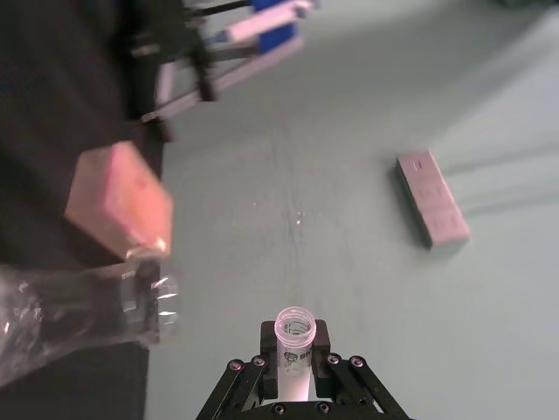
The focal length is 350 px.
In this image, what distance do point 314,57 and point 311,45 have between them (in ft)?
0.21

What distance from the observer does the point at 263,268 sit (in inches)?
32.10

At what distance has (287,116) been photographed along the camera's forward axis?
1.03m

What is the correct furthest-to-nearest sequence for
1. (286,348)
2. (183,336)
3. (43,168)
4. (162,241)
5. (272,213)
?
(272,213)
(183,336)
(162,241)
(43,168)
(286,348)

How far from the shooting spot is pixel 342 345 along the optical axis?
70.4cm

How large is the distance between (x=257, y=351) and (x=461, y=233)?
0.51m

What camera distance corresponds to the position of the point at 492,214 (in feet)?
2.59

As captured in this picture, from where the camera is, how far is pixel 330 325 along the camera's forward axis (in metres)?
0.73

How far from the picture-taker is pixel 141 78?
0.786ft

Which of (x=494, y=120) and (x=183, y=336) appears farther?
(x=494, y=120)

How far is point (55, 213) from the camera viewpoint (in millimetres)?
311

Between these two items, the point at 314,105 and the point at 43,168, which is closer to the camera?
the point at 43,168

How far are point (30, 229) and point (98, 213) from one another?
0.06 meters

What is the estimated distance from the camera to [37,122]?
309mm

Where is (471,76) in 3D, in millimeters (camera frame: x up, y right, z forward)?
(391, 562, 994)

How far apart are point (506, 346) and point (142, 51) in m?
0.78

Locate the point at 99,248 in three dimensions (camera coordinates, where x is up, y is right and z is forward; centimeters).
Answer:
(-4.1, -19.0, 36.2)

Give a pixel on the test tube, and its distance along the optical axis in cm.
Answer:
(296,344), 14.2 cm
